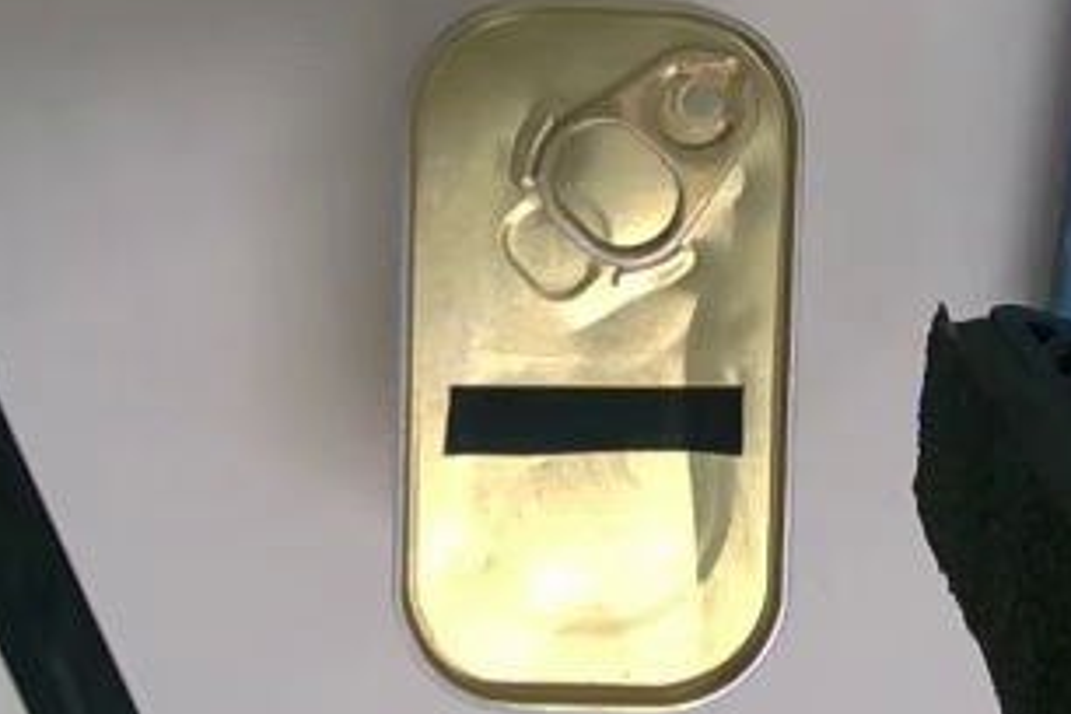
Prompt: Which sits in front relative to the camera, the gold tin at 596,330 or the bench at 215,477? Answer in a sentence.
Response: Looking at the gold tin at 596,330 and the bench at 215,477, the camera sits closer to the gold tin.

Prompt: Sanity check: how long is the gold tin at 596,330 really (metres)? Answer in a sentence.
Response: At its longest, the gold tin at 596,330 measures roughly 0.095 metres.

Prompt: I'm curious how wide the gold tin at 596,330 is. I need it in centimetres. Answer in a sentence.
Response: Width-wise, the gold tin at 596,330 comes in at 5.2 centimetres.

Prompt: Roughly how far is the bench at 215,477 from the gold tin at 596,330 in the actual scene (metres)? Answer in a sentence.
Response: The bench at 215,477 and the gold tin at 596,330 are 0.093 metres apart.

